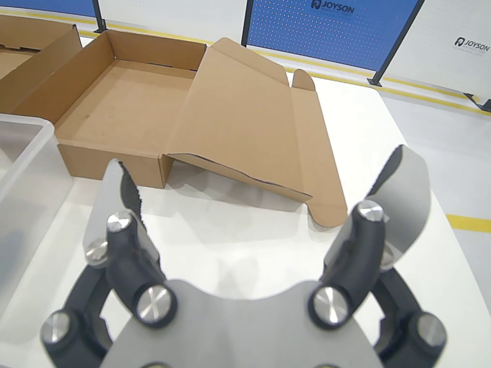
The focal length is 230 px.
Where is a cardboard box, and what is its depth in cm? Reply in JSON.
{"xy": [132, 99], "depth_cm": 42.8}
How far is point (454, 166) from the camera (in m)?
1.694
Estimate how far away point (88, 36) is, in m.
2.238
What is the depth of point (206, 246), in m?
0.273
